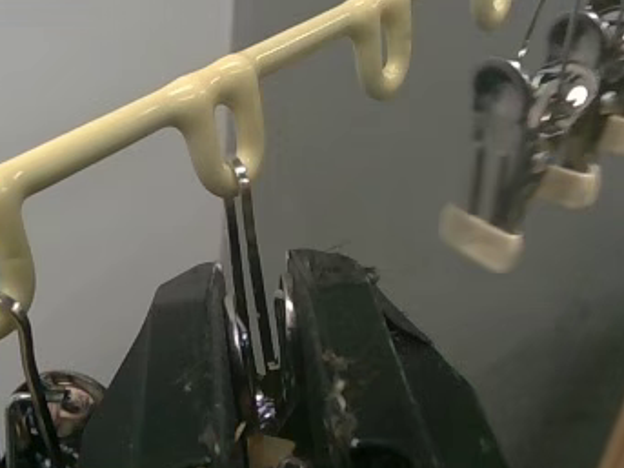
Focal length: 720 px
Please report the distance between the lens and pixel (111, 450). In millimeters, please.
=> 68 mm
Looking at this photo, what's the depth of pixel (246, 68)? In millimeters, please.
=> 114 mm
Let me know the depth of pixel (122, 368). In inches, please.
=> 3.1 in
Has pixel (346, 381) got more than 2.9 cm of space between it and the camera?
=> Yep
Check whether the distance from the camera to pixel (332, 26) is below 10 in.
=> Yep
